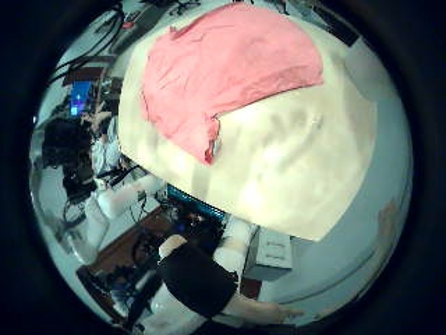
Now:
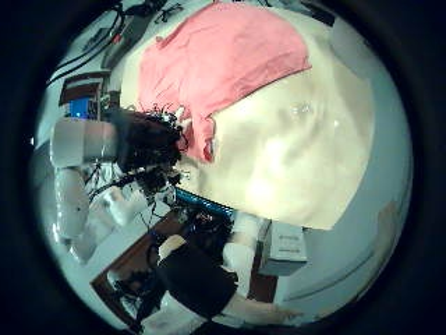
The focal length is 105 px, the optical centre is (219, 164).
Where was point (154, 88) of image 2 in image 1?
[159, 80]
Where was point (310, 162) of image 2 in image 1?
[308, 175]
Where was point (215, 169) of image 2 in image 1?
[212, 171]
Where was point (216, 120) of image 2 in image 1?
[221, 122]
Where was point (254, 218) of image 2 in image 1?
[244, 223]
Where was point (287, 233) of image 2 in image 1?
[275, 240]
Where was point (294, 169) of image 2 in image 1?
[293, 180]
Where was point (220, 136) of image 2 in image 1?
[223, 138]
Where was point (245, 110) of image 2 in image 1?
[252, 116]
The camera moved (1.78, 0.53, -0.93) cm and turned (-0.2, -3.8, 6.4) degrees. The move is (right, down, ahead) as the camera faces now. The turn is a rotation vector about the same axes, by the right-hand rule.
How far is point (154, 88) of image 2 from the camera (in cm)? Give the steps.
Match in image 1: (159, 80)
Lens distortion: too large to triangulate
Depth by eye ≈ 30.8 cm
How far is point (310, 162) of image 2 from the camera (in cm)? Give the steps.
Match in image 1: (308, 175)
Lens distortion: too large to triangulate
Depth by eye ≈ 21.9 cm
